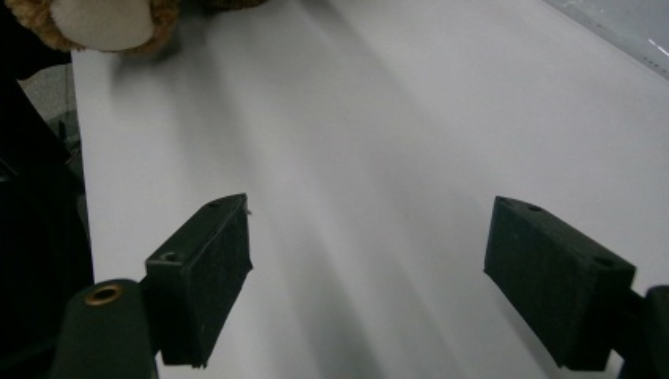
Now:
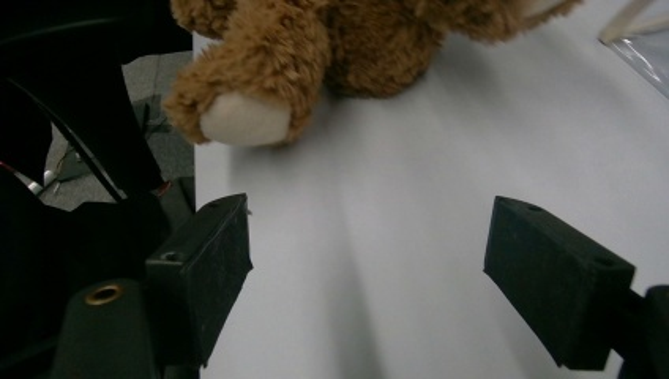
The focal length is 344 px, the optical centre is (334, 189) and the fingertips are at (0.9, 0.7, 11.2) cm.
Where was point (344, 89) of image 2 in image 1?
[214, 1]
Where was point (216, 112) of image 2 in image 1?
[67, 1]
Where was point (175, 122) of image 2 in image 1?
[24, 18]
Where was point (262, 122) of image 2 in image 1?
[120, 9]
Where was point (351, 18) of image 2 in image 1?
out of view
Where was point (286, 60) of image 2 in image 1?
out of view
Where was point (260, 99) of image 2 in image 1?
out of view
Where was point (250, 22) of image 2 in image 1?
out of view
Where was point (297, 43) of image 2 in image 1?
out of view
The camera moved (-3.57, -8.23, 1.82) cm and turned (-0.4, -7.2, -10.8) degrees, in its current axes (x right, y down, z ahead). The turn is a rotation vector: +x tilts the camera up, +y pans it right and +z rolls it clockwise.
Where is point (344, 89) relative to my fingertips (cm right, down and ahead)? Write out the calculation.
Same point in image 1: (214, 1)
Lens distortion: small
Without the rotation = (214, 1) rotated by (0.4, 7.2, 10.8) degrees = (296, -11)
Disparity in y = -11 - 89 = -100 px
Pixels from centre = -11 - 189 = -200 px
Depth = (focal length · move down - pixels from centre · move ahead) / disparity = (344 · (-8.23) - (-200) · 1.82) / (-100) = (-2831.12 - (-364)) / (-100) = -2467.12 / (-100) = 24.7 cm
Right of the camera = (x - centre x) · depth / focal length = (344 - 334) · 24.7 / 344 = 0.7 cm
Down from the camera = (y - centre y) · depth / focal length = (89 - 189) · 24.7 / 344 = -7.2 cm
Offset = (right, down, depth) - fingertips = (0.7, -7.2, 24.7) - (0.9, 0.7, 11.2) = (-0.2, -7.9, 13.5) cm
Would the fingertips close on that exact spot? no
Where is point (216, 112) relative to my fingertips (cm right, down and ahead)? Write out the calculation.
Same point in image 1: (67, 1)
Lens distortion: small
Without the rotation = (67, 1) rotated by (0.4, 7.2, 10.8) degrees = (165, -27)
Disparity in y = -27 - 112 = -139 px
Pixels from centre = -27 - 189 = -216 px
Depth = (focal length · move down - pixels from centre · move ahead) / disparity = (344 · (-8.23) - (-216) · 1.82) / (-139) = (-2831.12 - (-393.12)) / (-139) = -2438 / (-139) = 17.5 cm
Right of the camera = (x - centre x) · depth / focal length = (216 - 334) · 17.5 / 344 = -6.0 cm
Down from the camera = (y - centre y) · depth / focal length = (112 - 189) · 17.5 / 344 = -3.9 cm
Offset = (right, down, depth) - fingertips = (-6.0, -3.9, 17.5) - (0.9, 0.7, 11.2) = (-6.9, -4.6, 6.3) cm
Would the fingertips close on that exact spot? no
